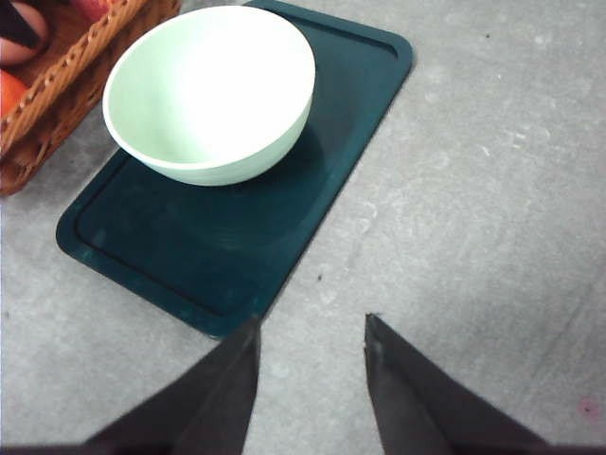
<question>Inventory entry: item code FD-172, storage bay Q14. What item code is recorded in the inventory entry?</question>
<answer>The recorded item code is FD-172.</answer>
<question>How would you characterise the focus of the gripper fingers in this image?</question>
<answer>Blurred and out of focus</answer>
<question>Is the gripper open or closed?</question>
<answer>Open</answer>
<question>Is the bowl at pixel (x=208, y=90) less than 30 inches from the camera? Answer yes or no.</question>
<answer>yes</answer>
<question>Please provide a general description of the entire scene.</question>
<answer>A pale green bowl rests on a dark rectangular tray, which lies on a mottled grey surface. Part of a brown woven basket holding reddish and orange rounded items is visible in the upper left corner. Two dark gripper fingers extend into view from the bottom edge.</answer>
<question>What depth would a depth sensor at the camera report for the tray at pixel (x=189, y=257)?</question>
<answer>11.0 inches</answer>
